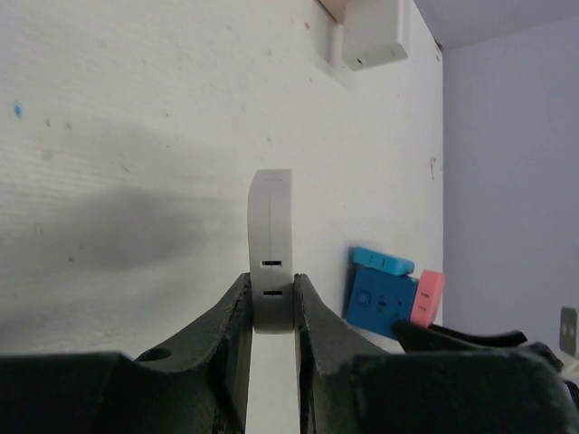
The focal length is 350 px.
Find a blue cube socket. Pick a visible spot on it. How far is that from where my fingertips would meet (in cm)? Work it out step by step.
Where the fingertips would meet: pixel (275, 278), depth ≈ 14.8 cm
Blue cube socket: pixel (383, 297), depth ≈ 34.2 cm
Forward = object depth - fingertip depth = 34.2 - 14.8 = 19.4 cm
Right of the fingertips ≈ 9.4 cm
Down from the fingertips ≈ 5.1 cm
Straight-line distance = √(forward² + right² + down²) = √(19.4² + 9.4² + 5.1²) = 22.2 cm
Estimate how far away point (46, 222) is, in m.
0.146
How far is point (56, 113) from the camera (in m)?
0.149
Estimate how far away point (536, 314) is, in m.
0.693
